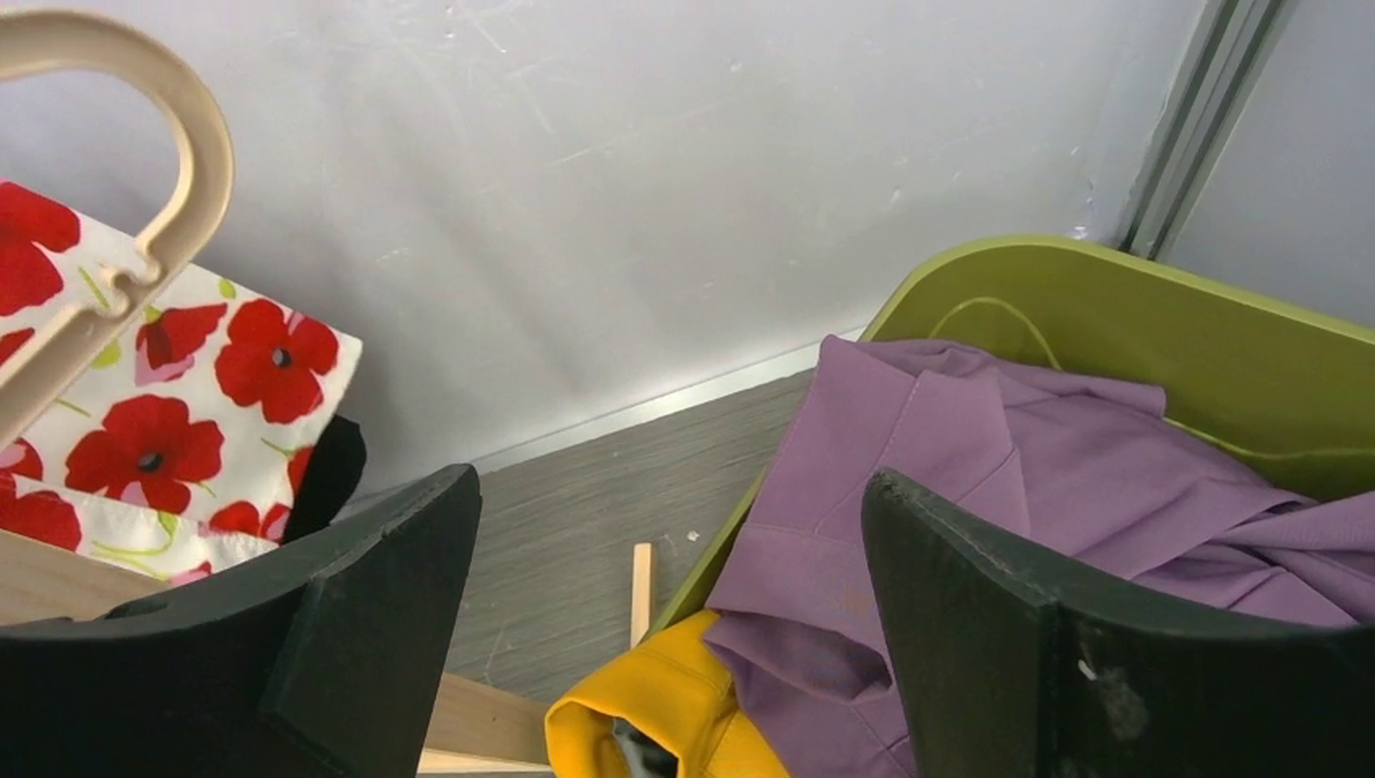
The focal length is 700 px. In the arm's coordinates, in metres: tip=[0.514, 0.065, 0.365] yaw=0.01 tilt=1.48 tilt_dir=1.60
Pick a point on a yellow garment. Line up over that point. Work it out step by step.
Yellow garment: at (665, 688)
Where the gripper would land: (763, 645)
Offset right in the image ≈ -0.041 m
Offset up in the image ≈ -0.009 m
Image right, in the arm's axes = (cos(yaw), sin(yaw)) = (cos(0.01), sin(0.01)) = (1.000, 0.010)
Image up, in the arm's axes = (-sin(yaw), cos(yaw)) = (-0.010, 1.000)
Move = offset right × image right + offset up × image up = -0.041 × (1.000, 0.010) + (-0.009) × (-0.010, 1.000) = (-0.041, -0.009) m
Goal = tip + move = (0.514, 0.065) + (-0.041, -0.009) = (0.473, 0.056) m
Distance to move = √((-0.041)² + (-0.009)²) = 0.042 m
Lined up before the move (within 0.02 m)? 0.042 ≥ 0.02, so no
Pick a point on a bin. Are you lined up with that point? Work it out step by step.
Bin: at (1262, 365)
Where the gripper would land: (763, 645)
Offset right in the image ≈ 0.246 m
Offset up in the image ≈ 0.135 m
Image right, in the arm's axes = (cos(yaw), sin(yaw)) = (cos(0.01), sin(0.01)) = (1.000, 0.010)
Image up, in the arm's axes = (-sin(yaw), cos(yaw)) = (-0.010, 1.000)
Move = offset right × image right + offset up × image up = 0.246 × (1.000, 0.010) + 0.135 × (-0.010, 1.000) = (0.245, 0.137) m
Goal = tip + move = (0.514, 0.065) + (0.245, 0.137) = (0.759, 0.202) m
Distance to move = √(0.245² + 0.137²) = 0.281 m
Lined up (within 0.02 m)? 0.281 ≥ 0.02, so no
